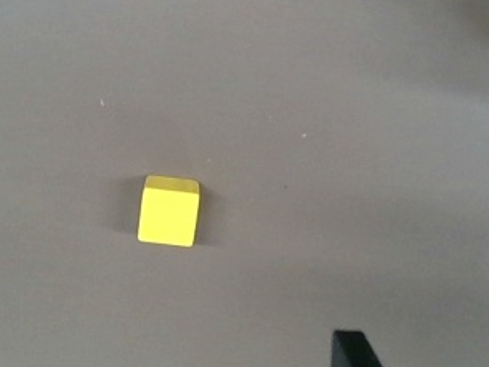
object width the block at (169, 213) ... 5.2 cm
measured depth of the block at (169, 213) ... 54.4 cm
